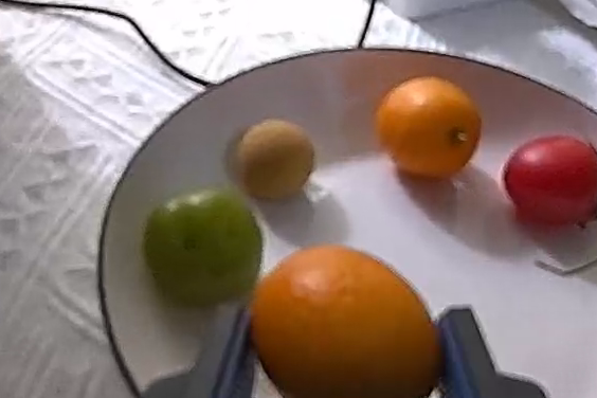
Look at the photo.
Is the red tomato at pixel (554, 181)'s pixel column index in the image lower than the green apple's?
no

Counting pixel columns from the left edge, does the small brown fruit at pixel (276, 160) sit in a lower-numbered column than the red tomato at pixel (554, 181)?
yes

